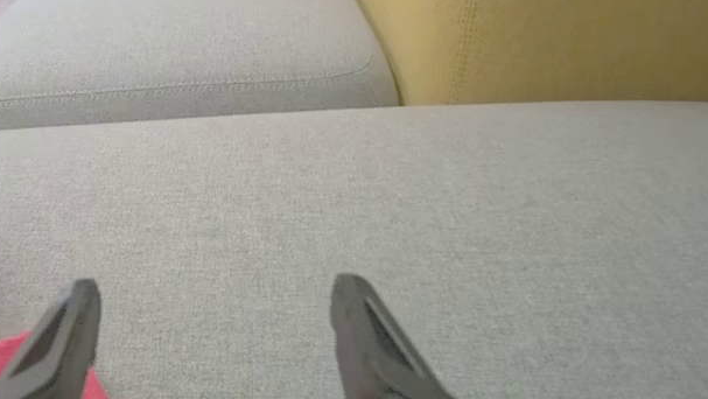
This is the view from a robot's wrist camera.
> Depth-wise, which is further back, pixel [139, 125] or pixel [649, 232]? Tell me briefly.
Pixel [139, 125] lies farther out.
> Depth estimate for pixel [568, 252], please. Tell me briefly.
317 millimetres, roughly.
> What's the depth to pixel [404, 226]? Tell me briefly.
324 millimetres from the camera.
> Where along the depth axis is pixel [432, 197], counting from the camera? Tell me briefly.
About 351 millimetres from the camera.
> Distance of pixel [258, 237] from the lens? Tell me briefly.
The camera is 306 millimetres from pixel [258, 237].
